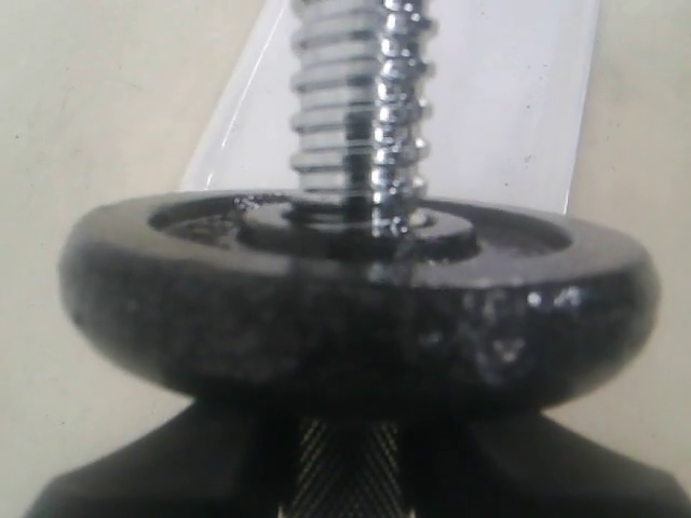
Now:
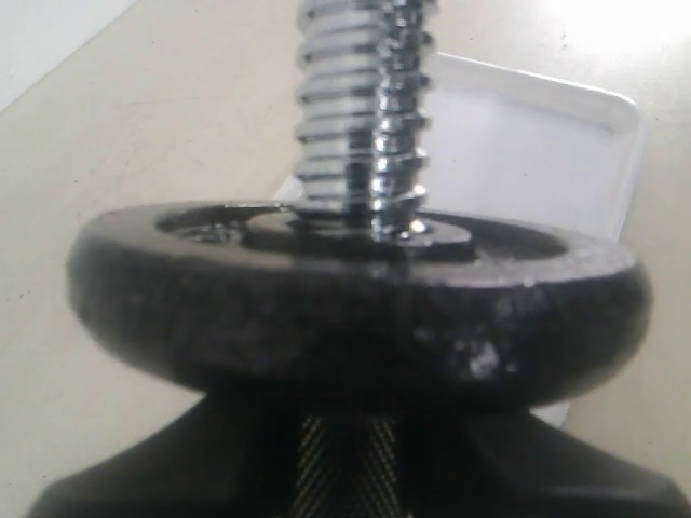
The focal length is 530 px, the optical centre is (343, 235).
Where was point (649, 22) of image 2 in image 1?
out of view
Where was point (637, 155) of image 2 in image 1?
out of view
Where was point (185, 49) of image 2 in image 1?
out of view
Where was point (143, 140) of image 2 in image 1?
[76, 86]
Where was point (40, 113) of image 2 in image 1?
out of view
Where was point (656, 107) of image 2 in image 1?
out of view
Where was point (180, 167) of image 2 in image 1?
[120, 104]
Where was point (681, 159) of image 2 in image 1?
out of view
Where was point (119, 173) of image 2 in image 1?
[60, 125]
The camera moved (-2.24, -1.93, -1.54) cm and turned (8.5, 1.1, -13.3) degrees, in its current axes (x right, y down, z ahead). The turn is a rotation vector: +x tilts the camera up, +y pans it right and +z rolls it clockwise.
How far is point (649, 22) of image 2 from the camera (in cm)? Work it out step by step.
Match in image 1: out of view, so can't triangulate
Estimated depth ≈ 46.5 cm
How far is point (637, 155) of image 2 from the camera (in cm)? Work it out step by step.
Match in image 1: out of view, so can't triangulate
Estimated depth ≈ 36.8 cm
